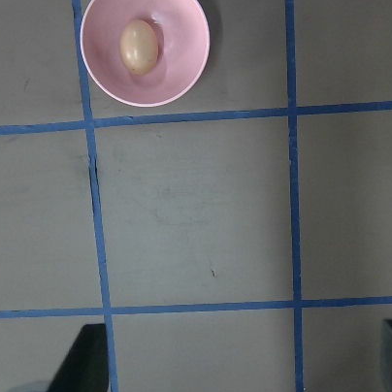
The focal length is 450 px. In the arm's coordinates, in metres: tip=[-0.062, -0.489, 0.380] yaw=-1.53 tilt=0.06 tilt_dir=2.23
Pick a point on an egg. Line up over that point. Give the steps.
Egg: at (139, 45)
Going straight down, the gripper lands at: (232, 174)
Gap right in the picture ≈ -0.102 m
Gap up in the picture ≈ 0.148 m
Picture right, in the arm's axes = (cos(yaw), sin(yaw)) = (cos(-1.53), sin(-1.53)) = (0.041, -0.999)
Picture up, in the arm's axes = (-sin(yaw), cos(yaw)) = (0.999, 0.041)
Move = gap right × picture right + gap up × picture up = -0.102 × (0.041, -0.999) + 0.148 × (0.999, 0.041) = (0.144, 0.108) m
Target = tip + move = (-0.062, -0.489) + (0.144, 0.108) = (0.082, -0.381) m
Distance to move = √(0.144² + 0.108²) = 0.180 m
Lined up before the move (within 0.02 m)? 0.180 ≥ 0.02, so no
